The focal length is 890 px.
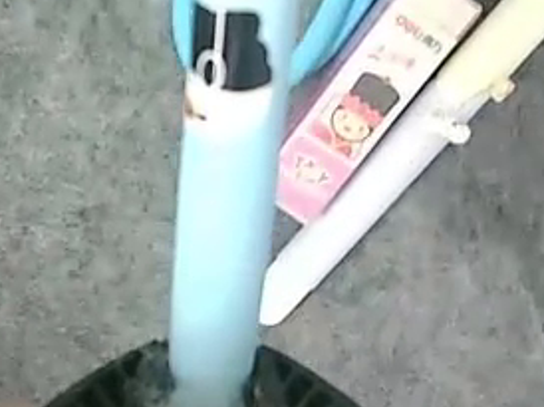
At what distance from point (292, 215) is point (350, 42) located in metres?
0.039

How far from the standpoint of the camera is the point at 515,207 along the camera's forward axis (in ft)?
0.698

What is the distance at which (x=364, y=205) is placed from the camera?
20.3cm

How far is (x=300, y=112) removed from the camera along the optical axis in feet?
0.652

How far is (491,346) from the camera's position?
228mm

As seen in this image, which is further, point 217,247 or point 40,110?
point 40,110

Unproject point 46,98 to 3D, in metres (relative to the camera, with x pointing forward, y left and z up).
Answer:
(0.204, 0.051, 0.024)

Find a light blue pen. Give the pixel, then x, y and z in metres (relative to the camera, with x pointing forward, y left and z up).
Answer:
(227,135), at (0.106, 0.005, 0.008)

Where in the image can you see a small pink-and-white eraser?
(376, 104)

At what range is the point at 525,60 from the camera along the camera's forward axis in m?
0.199

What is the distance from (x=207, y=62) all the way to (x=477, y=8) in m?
0.098

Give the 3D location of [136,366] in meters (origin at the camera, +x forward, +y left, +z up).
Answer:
(0.125, 0.019, -0.023)

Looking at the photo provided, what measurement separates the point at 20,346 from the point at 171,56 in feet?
0.288

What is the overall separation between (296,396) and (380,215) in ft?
0.293

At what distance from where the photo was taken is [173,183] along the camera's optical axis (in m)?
0.212

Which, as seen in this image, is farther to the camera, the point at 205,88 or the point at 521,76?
the point at 521,76

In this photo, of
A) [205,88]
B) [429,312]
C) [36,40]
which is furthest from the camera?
[429,312]

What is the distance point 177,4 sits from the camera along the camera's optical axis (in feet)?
0.638

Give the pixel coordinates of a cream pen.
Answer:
(525,34)

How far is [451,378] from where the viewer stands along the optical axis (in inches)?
9.14
